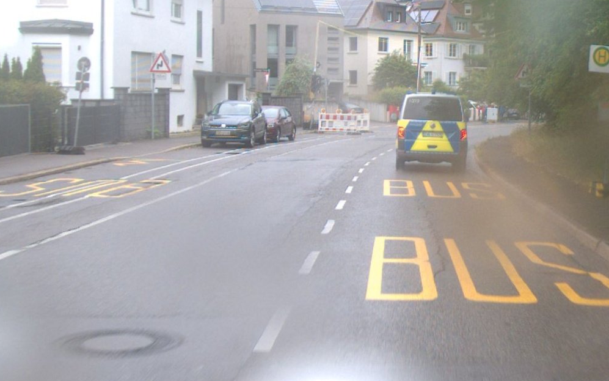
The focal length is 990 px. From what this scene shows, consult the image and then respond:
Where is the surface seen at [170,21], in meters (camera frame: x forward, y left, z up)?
(44.62, 5.93, 7.17)

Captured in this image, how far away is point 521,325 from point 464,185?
13.8 meters

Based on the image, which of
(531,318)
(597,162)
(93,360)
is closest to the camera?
(93,360)

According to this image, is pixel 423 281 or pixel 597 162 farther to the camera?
pixel 597 162

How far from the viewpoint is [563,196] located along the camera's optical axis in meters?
16.7

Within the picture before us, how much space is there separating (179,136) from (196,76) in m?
7.41

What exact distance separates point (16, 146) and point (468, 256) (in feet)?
58.7

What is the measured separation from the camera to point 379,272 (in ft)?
31.5

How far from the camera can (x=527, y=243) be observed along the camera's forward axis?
38.6 ft

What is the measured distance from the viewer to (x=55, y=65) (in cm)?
3884

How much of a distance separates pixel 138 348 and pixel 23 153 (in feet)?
68.9

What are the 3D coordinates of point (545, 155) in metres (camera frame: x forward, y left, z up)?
(26.46, -6.58, 0.90)

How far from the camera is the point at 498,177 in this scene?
2268cm

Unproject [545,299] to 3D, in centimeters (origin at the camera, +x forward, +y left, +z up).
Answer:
(828, -204, -88)

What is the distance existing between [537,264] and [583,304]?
2087mm

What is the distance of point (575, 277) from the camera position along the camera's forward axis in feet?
31.1

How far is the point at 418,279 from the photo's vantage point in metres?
9.05

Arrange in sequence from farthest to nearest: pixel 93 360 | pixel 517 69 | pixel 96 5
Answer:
pixel 96 5 > pixel 517 69 > pixel 93 360

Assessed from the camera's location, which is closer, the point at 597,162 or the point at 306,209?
the point at 306,209

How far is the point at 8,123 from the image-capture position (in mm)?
25699

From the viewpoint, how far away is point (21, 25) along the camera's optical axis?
39652 millimetres

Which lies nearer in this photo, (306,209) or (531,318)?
(531,318)

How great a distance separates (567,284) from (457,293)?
1168mm
